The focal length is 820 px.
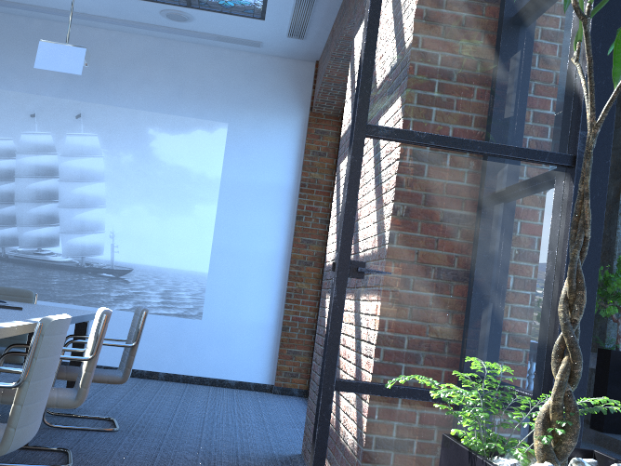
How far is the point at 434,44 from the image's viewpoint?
2.76 meters

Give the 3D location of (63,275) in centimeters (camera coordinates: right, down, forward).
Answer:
(-285, 49, 957)

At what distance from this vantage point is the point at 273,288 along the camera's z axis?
9.80 m

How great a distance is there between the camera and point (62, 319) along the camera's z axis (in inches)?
138

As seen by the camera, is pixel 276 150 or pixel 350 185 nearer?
pixel 350 185

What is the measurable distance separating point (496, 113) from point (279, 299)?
7.20 metres

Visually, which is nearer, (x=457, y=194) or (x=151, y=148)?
(x=457, y=194)

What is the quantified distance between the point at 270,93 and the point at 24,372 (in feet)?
23.2

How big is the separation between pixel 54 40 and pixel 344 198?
8009mm

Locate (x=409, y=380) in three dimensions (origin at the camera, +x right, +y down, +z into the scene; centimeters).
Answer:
(32, 48, 267)

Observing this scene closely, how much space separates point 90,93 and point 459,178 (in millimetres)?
7790

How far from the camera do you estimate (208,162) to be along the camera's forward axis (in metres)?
9.83

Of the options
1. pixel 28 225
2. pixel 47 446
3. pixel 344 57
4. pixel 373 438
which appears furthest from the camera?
pixel 28 225

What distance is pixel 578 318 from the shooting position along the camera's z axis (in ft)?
4.91

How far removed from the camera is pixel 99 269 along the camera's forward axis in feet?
31.5

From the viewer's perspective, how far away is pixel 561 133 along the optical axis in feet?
9.12

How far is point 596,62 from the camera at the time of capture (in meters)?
2.77

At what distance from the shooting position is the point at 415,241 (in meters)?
2.70

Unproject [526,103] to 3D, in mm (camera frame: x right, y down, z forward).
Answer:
(730, -436, 2777)

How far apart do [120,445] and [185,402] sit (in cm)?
248

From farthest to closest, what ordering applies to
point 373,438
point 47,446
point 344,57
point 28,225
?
point 28,225, point 344,57, point 47,446, point 373,438

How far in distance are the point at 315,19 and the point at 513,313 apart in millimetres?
6346

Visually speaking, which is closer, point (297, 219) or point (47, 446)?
point (47, 446)
